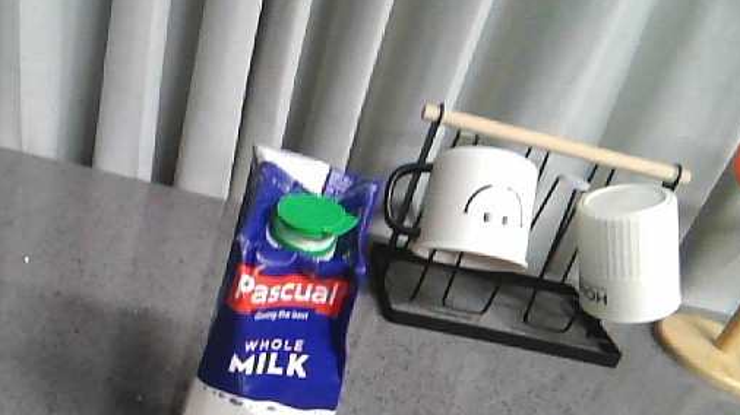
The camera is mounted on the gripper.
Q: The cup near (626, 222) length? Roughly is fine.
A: about 118 mm
